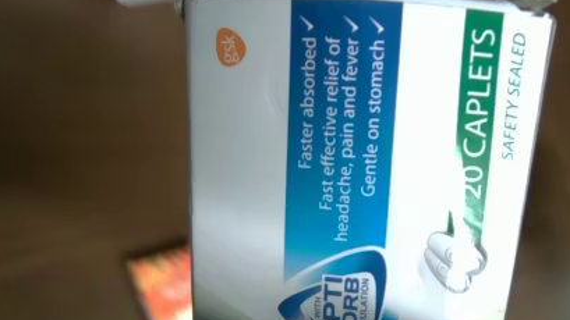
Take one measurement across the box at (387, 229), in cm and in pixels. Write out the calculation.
Real size ≈ 5.1 cm
Opposite edges: (193, 212), (518, 241)
Apparent size = √((518 - 193)² + (241 - 212)²) = 326 px
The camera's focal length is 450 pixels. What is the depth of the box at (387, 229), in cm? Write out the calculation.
Distance from the camera = focal length × real size / apparent size = 450 × 5.1 / 326 = 7.0 cm
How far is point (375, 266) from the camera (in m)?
0.071
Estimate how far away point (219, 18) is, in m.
0.065
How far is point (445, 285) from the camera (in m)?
0.072
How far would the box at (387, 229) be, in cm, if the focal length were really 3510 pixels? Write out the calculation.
Distance from the camera = focal length × real size / apparent size = 3510 × 5.1 / 326 = 54.9 cm
